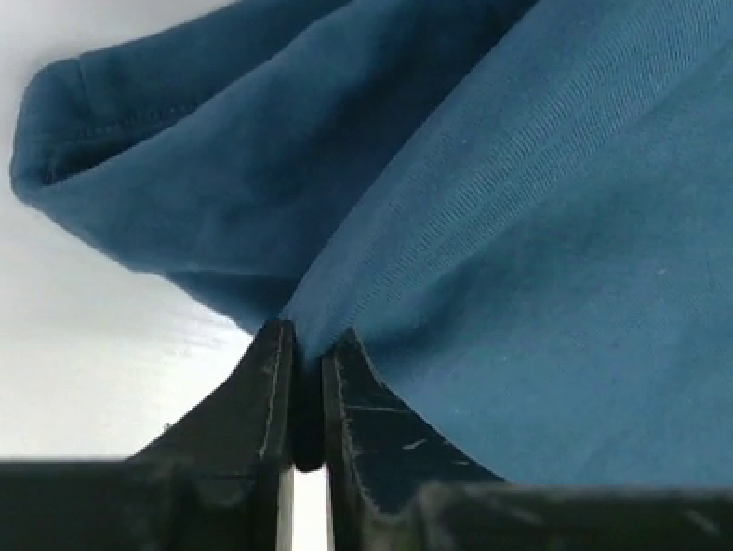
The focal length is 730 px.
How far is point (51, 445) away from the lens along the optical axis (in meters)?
0.20

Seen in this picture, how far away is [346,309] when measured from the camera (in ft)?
0.44

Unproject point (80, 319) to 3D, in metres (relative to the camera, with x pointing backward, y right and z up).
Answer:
(-0.184, -0.074, -0.011)

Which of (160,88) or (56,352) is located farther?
(56,352)

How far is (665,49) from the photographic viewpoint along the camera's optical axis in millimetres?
129

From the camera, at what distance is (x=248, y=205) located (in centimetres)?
16.2

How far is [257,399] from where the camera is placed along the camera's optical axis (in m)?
0.10

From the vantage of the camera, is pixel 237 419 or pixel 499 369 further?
pixel 499 369

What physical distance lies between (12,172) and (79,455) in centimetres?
8.7

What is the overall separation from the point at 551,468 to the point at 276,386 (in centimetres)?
10.0

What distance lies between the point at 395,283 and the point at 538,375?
5.2 cm

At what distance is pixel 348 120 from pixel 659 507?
5.20 inches

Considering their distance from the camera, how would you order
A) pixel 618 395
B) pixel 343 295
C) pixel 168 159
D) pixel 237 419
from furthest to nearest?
1. pixel 618 395
2. pixel 168 159
3. pixel 343 295
4. pixel 237 419

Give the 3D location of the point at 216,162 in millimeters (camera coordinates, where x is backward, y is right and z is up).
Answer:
(-157, -33, 25)

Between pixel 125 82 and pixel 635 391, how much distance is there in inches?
5.41

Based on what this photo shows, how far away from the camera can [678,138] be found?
15.4cm

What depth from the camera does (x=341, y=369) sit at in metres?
0.12

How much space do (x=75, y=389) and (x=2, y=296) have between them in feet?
0.11

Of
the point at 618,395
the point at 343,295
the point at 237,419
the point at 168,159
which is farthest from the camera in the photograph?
the point at 618,395

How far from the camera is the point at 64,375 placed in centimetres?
19.0

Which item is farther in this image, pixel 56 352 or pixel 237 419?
pixel 56 352

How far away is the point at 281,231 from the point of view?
16.4cm

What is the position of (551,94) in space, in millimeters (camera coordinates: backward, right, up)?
(-127, 32, 31)
